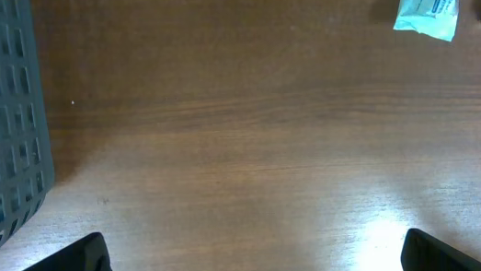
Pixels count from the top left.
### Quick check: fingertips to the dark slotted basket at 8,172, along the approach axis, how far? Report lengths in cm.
~16.6 centimetres

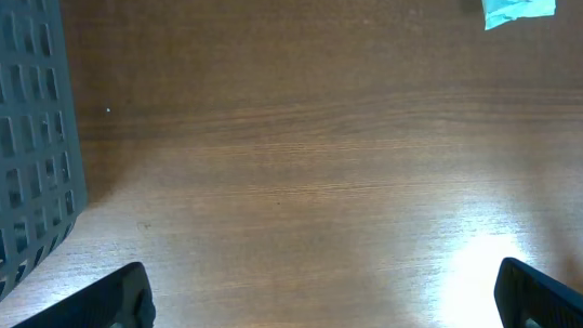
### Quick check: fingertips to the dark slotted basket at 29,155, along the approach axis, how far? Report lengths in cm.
~17.6 centimetres

